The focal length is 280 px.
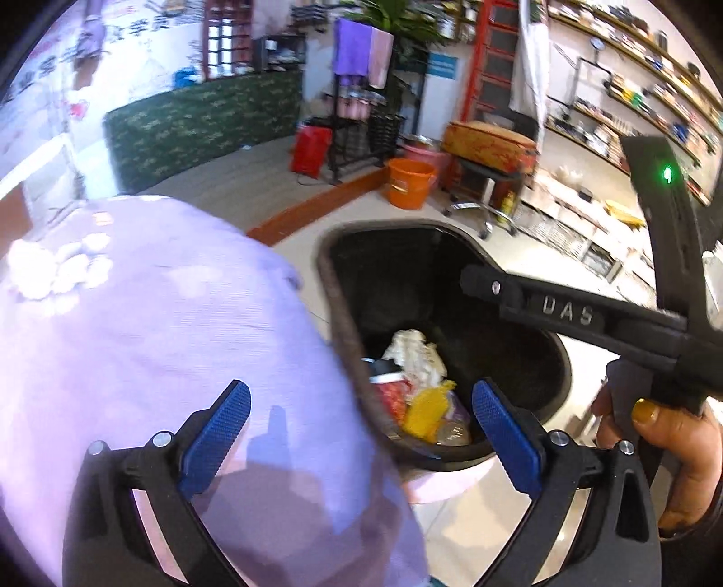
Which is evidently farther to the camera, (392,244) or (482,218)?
(482,218)

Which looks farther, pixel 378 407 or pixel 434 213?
pixel 434 213

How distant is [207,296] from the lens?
0.17m

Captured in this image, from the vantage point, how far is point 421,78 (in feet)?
5.25

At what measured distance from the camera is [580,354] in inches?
37.37

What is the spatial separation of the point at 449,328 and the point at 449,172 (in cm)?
181.4

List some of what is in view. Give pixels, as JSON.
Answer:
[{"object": "yellow net", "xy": [425, 411]}]

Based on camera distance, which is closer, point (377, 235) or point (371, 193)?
point (377, 235)

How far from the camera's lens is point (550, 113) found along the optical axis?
1.24 m

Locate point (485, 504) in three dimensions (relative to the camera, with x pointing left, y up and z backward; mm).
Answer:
(-350, -576, -589)

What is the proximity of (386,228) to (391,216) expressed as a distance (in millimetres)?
1297

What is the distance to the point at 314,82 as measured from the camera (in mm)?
2096

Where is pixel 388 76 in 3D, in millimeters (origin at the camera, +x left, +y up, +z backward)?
(-167, 1529, -1394)

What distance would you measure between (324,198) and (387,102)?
1.02m

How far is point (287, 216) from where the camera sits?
128.8 cm

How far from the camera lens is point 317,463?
127 mm

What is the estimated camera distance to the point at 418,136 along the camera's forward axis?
5.941ft

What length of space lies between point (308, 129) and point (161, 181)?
126.2 cm
